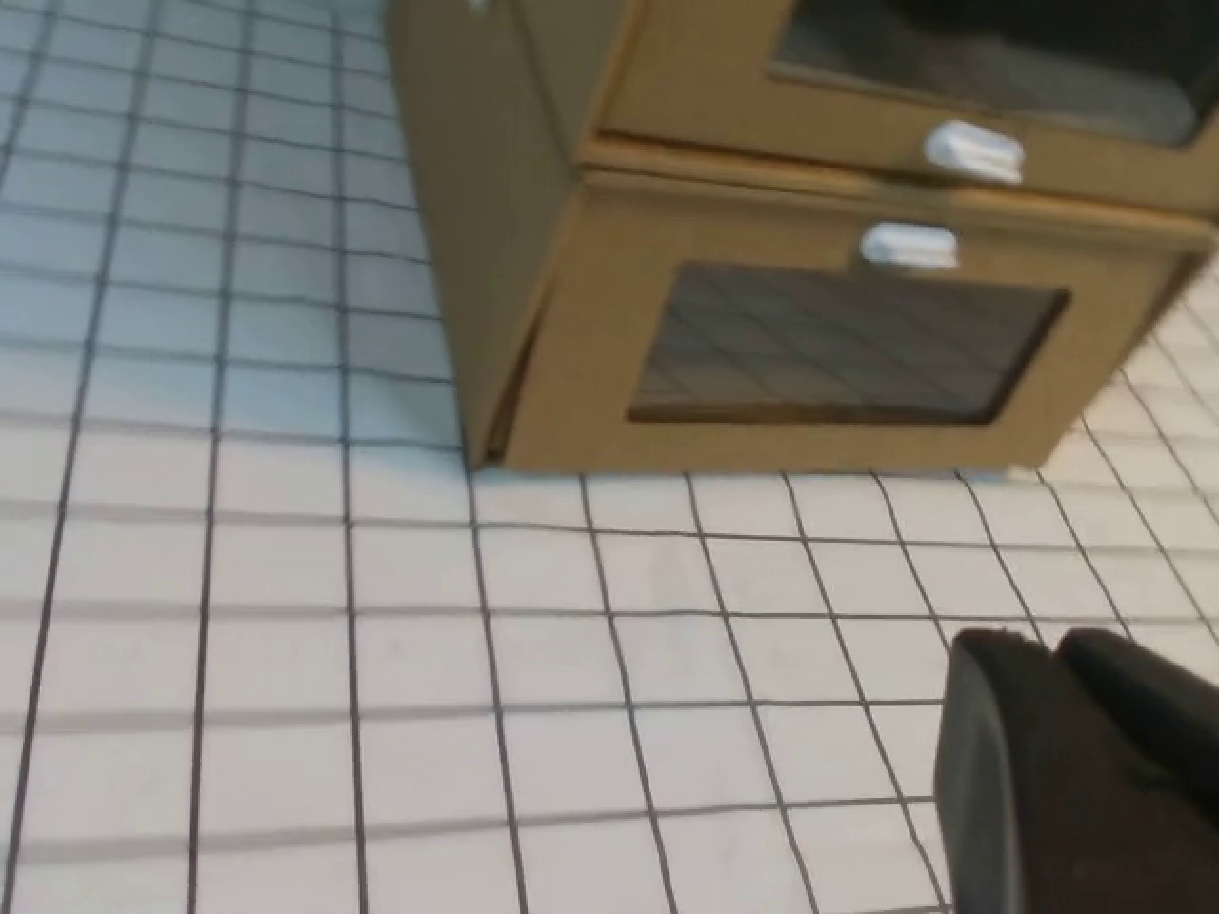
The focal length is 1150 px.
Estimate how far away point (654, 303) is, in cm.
40.8
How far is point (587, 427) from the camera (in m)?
0.451
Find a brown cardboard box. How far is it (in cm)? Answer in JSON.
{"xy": [568, 267], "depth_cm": 38.6}
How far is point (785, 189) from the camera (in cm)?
38.5
